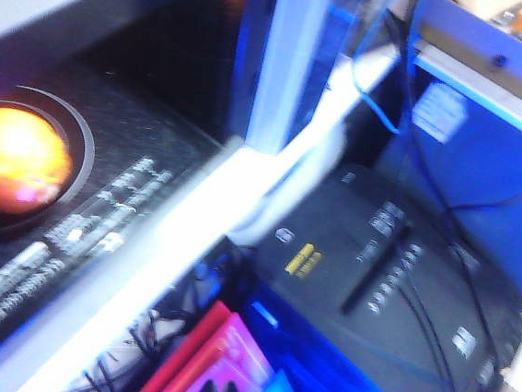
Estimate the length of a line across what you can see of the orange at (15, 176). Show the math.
True size ≈ 7.5 cm
Edge pixels: (15, 109), (15, 213)
Size in pixels = 213 − 109 = 104 px
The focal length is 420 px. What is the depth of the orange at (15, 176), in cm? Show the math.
Depth = focal length × true size ÷ size in pixels = 420 × 7.5 ÷ 104 = 30.3 cm
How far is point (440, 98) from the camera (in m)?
0.647
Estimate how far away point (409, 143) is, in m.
0.732
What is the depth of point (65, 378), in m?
0.323
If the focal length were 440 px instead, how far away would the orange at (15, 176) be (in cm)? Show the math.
Depth = focal length × true size ÷ size in pixels = 440 × 7.5 ÷ 104 = 31.7 cm
